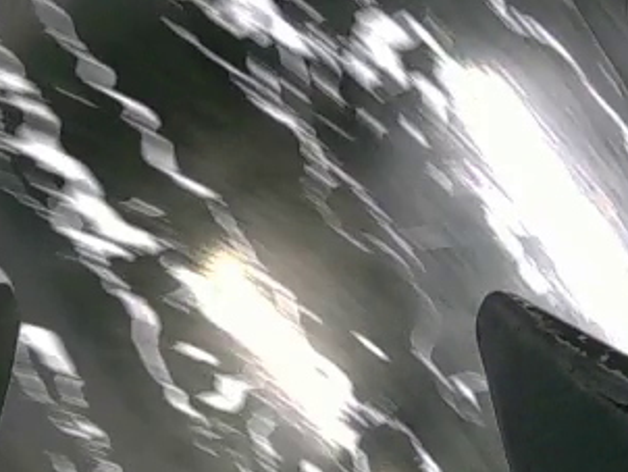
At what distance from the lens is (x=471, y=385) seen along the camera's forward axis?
0.33 meters

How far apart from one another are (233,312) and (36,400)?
9.4 cm

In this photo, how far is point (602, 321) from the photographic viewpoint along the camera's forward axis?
12.62 inches

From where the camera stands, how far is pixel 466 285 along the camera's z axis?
12.58 inches

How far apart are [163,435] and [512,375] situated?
23.2 centimetres

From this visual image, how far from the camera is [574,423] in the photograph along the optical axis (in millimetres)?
110

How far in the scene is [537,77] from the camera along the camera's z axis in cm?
30.2

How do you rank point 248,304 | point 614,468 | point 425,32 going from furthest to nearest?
point 248,304, point 425,32, point 614,468

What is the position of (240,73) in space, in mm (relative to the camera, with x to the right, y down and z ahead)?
(-28, -62, 305)

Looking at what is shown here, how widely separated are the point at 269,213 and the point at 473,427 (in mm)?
119

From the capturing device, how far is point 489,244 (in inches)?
12.44

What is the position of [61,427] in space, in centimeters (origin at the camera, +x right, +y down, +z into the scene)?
(-10.7, 8.1, 34.0)

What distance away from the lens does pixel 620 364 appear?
0.11 metres

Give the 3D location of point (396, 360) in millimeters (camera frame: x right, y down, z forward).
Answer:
(32, 49, 327)

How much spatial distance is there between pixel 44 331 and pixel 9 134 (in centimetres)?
8.3

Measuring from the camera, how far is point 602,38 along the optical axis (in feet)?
0.98

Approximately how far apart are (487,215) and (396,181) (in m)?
0.04

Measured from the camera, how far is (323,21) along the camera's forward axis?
30.0 cm

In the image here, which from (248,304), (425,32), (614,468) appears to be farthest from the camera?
(248,304)

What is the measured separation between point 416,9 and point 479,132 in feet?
0.17

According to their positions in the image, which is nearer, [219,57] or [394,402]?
[219,57]

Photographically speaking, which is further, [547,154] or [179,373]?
[179,373]

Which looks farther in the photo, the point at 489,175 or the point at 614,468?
the point at 489,175
